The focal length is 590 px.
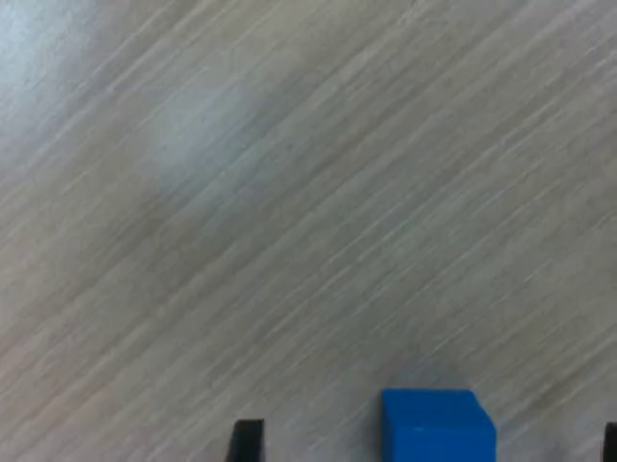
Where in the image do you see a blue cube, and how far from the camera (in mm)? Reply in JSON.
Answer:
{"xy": [435, 423], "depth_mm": 145}

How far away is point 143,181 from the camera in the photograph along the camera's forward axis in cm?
16.2

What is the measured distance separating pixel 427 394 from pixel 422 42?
9.5cm

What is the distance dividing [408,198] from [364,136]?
2.1cm

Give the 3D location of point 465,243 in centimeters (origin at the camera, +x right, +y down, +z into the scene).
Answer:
(4.3, 0.3, 16.2)

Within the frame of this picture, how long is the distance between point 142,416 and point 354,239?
0.080 meters

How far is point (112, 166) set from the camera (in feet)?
0.532

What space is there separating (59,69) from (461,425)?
0.138m

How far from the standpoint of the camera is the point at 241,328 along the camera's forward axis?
167 mm

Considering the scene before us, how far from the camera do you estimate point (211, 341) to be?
16.8cm

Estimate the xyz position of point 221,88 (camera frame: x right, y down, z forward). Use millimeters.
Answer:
(-23, -39, 159)

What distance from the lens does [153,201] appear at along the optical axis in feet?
0.535

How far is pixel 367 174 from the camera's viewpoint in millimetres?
161

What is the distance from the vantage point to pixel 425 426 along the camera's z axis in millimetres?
143

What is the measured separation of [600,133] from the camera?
0.158m
